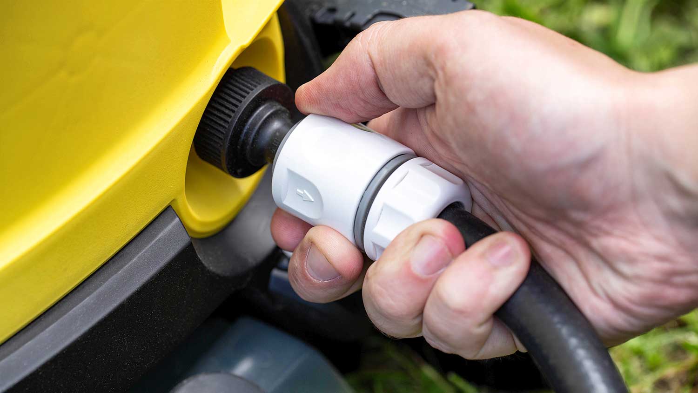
The distance from the camera to the black inlet fitting seen at (244, 121) comes out to 30.1 cm.
The dark rubber seal lies at roughly 27.9 cm from the camera.
From the image, the width of the quick-connect coupling is estimated at 3.2 cm.
To grasp the black inlet fitting seen at (244, 121), the gripper must open about 3.2 cm.
